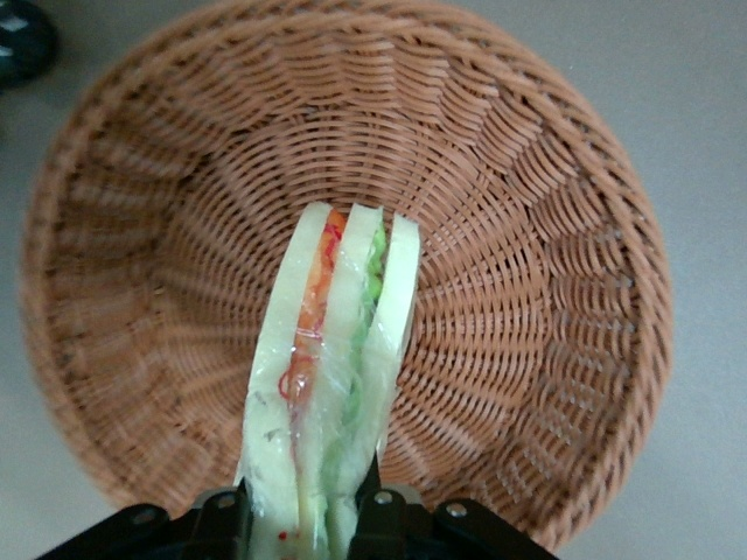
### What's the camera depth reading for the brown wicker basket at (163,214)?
236 mm

